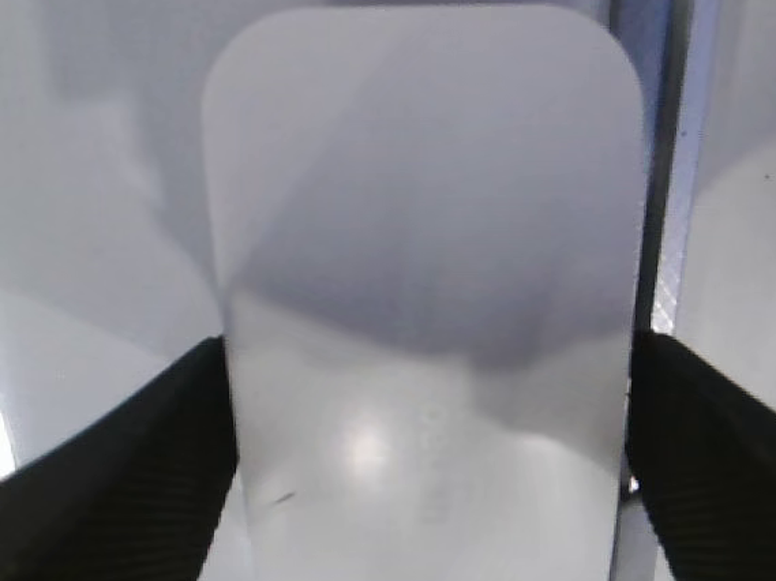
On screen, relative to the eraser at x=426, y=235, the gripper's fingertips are lower.
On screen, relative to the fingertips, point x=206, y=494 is lower.
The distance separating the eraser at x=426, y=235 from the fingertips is 3.2 centimeters.
